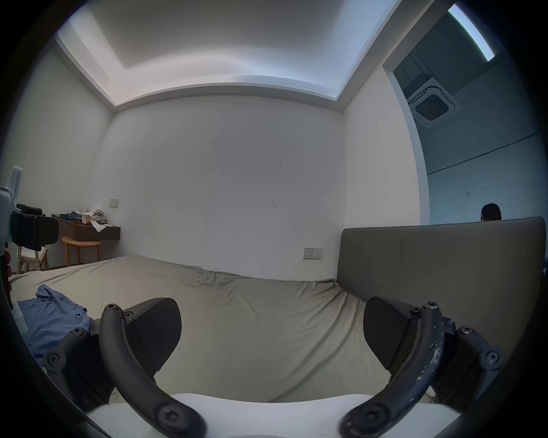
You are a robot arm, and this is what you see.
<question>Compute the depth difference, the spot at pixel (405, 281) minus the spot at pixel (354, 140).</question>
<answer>Around -0.75 m</answer>
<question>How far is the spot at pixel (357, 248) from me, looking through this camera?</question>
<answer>Around 1.09 m</answer>
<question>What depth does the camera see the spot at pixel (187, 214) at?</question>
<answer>Around 1.32 m</answer>
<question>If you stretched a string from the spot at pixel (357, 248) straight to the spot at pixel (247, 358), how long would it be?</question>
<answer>Around 1.02 m</answer>
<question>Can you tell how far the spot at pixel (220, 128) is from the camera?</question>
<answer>Around 1.41 m</answer>
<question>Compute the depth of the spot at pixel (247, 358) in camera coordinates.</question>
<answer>Around 0.39 m</answer>
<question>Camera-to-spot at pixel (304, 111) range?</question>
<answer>Around 1.49 m</answer>
